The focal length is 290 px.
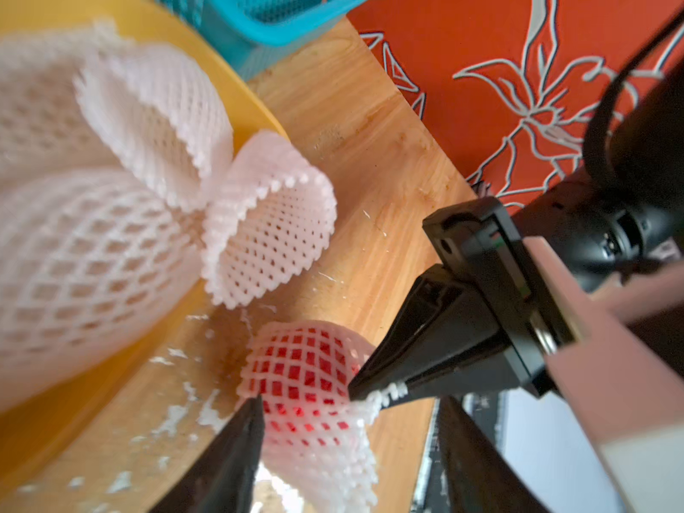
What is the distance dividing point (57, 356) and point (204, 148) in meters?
0.094

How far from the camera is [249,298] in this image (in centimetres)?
11.4

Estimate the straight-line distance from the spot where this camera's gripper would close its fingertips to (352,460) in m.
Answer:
0.073

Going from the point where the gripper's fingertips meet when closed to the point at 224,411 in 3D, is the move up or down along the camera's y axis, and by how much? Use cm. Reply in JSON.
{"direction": "down", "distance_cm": 4.9}

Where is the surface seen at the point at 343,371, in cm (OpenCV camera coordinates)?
(0.1, 5.8, 15.7)

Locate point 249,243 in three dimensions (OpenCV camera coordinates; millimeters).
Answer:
(-37, -5, 119)

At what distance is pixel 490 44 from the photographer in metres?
0.493

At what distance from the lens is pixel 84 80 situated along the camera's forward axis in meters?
0.096

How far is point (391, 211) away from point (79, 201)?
12.60 inches

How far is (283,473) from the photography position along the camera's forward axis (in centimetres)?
15.0

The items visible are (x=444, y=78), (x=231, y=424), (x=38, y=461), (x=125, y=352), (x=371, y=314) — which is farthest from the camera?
(x=444, y=78)

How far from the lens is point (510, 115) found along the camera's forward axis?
0.543m

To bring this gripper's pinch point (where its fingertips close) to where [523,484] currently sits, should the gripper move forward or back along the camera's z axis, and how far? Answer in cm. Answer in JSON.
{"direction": "back", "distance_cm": 3.4}

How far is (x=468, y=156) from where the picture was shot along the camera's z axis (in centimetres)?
62.2

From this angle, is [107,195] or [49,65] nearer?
[107,195]

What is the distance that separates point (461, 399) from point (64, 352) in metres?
0.367

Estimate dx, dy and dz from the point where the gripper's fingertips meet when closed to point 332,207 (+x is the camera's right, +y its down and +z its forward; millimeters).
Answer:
(-6, -66, 16)

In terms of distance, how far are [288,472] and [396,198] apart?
0.324m

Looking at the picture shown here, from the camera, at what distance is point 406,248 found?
0.375 m

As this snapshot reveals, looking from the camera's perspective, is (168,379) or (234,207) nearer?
(234,207)

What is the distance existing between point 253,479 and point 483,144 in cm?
66.7

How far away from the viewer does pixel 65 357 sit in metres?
0.116

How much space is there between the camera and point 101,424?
0.527 ft

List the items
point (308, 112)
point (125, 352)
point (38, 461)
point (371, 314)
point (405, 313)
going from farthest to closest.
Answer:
point (308, 112), point (371, 314), point (405, 313), point (125, 352), point (38, 461)

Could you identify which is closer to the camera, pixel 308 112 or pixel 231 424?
pixel 231 424

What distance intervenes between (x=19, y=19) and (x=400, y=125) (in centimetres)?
43.2

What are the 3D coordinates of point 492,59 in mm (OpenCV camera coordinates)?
(273, -335, 504)
